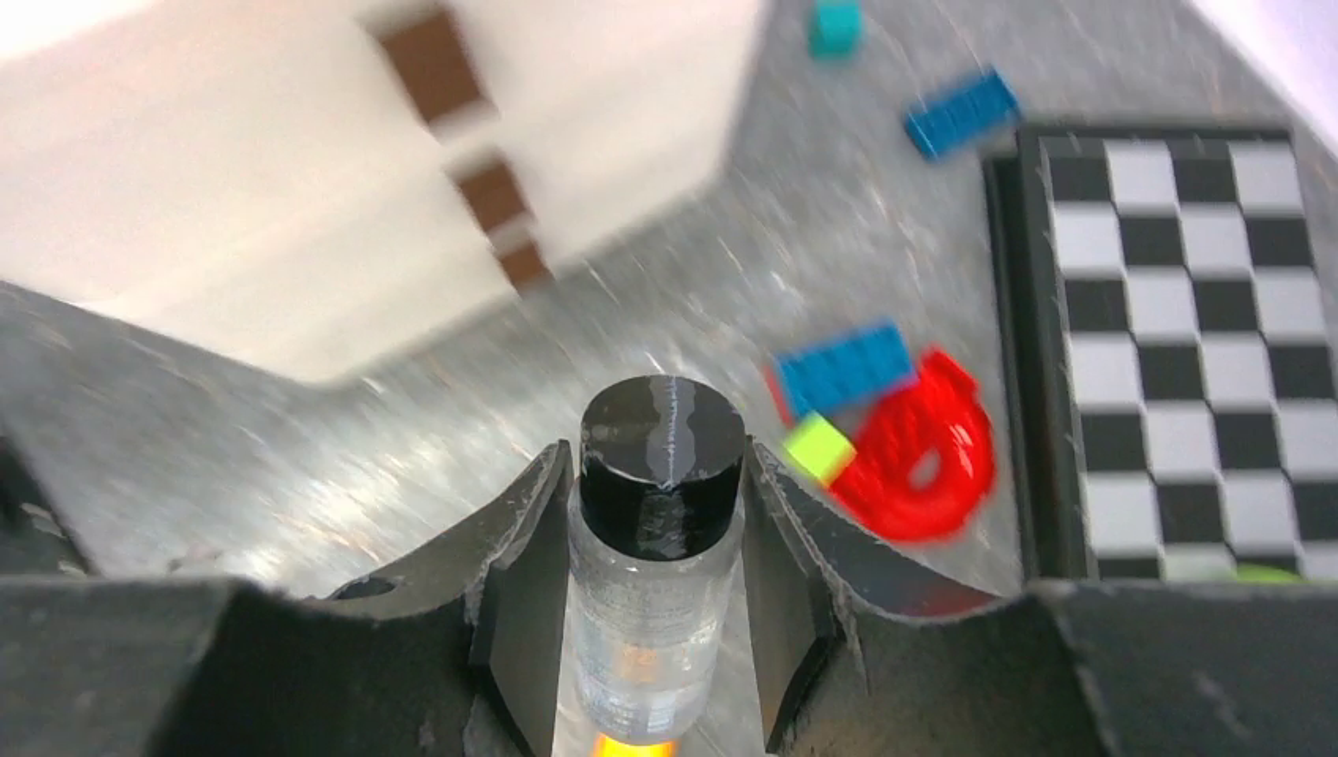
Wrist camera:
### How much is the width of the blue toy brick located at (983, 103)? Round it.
Around 3 cm

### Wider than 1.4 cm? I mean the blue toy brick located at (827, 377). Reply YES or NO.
YES

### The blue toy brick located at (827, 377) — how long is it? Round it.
Around 7 cm

